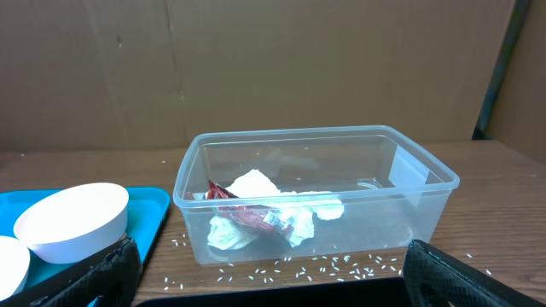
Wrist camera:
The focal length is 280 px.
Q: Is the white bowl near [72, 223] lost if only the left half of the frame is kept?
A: no
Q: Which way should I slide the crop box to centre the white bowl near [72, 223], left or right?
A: left
